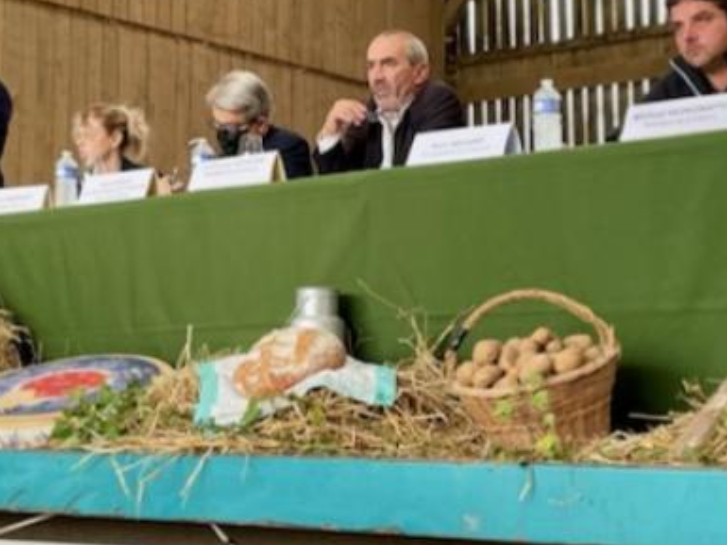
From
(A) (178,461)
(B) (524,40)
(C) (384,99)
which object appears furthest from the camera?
(B) (524,40)

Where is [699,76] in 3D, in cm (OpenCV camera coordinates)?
(79, -46, 394)

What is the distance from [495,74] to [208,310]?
28.6 feet

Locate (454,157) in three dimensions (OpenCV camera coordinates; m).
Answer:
(0.18, -0.23, 3.32)

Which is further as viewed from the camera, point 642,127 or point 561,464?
point 642,127

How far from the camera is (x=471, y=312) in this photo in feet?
10.4

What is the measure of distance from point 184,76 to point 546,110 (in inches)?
272

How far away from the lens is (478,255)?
10.5 feet

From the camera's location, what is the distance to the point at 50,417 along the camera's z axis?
3128 mm

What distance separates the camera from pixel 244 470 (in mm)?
2771

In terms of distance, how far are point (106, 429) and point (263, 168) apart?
0.90m

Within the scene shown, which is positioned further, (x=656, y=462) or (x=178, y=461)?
(x=178, y=461)

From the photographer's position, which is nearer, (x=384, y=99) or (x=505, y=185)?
(x=505, y=185)

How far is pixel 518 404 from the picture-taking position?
264 cm

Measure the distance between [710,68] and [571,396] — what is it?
1.52m

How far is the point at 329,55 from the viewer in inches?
442

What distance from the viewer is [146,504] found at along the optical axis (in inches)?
113

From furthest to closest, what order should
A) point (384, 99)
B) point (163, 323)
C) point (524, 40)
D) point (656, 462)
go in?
point (524, 40), point (384, 99), point (163, 323), point (656, 462)

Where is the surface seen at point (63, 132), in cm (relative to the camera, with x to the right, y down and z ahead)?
(-166, -77, 925)

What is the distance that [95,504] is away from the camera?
9.65 feet

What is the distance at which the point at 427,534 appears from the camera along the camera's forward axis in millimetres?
2591

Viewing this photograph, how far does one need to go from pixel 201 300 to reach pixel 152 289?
16 centimetres

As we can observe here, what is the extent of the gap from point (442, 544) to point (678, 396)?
1.58 ft
